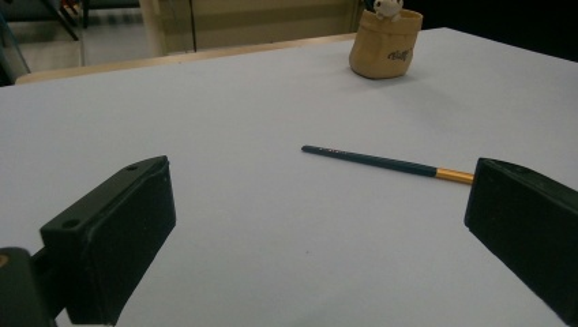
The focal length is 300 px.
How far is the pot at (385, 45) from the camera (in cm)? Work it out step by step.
Physical size ≈ 7.7 cm
Opposite edges: (357, 31), (414, 47)
Size in pixels = √((414 − 357)² + (47 − 31)²) = 59 px
Depth = focal length × physical size / size in pixels = 300 × 7.7 / 59 = 39.2 cm
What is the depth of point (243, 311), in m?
0.148
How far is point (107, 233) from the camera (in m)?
0.061
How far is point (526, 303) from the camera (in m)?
0.159
